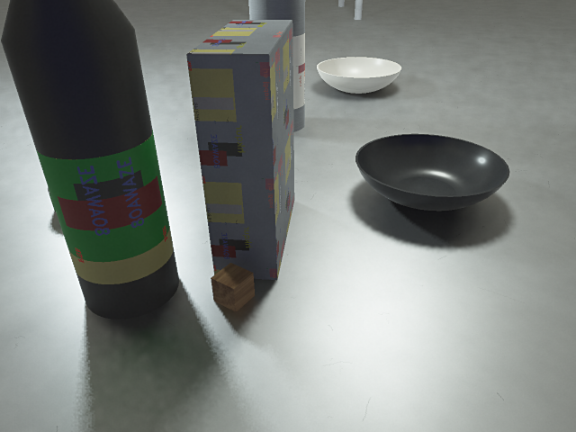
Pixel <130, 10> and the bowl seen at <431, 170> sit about 1982 mm from each other.
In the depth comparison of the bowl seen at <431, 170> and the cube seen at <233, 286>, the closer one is the cube.
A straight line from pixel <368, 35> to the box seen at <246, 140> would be 1298 mm long.
